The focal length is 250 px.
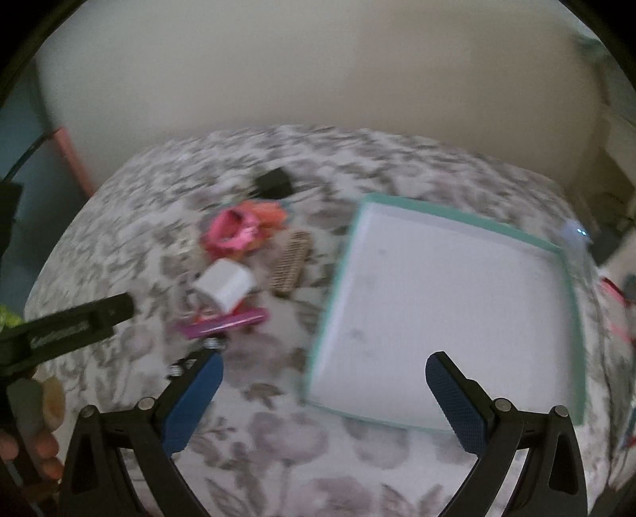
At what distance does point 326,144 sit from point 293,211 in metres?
0.199

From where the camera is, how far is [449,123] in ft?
1.310

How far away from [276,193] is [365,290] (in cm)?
18.6

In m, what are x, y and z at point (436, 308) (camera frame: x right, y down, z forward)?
(0.110, 0.027, 0.217)

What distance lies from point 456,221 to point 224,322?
275mm

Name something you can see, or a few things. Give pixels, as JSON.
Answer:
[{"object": "empty teal-rimmed tray", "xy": [572, 302]}]

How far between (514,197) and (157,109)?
0.988 meters

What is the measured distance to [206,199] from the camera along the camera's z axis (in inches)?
13.75

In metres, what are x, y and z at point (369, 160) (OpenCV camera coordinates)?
(0.078, -0.198, 0.367)

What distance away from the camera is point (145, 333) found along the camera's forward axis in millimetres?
230

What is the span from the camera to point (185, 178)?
415 mm

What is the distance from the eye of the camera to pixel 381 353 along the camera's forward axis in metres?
0.200

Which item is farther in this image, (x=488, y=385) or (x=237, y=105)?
(x=237, y=105)

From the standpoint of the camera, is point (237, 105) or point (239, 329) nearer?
point (239, 329)

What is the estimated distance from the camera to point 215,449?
0.534 ft

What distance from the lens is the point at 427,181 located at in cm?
32.0

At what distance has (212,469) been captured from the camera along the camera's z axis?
0.497 ft

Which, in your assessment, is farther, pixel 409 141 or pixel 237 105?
pixel 237 105
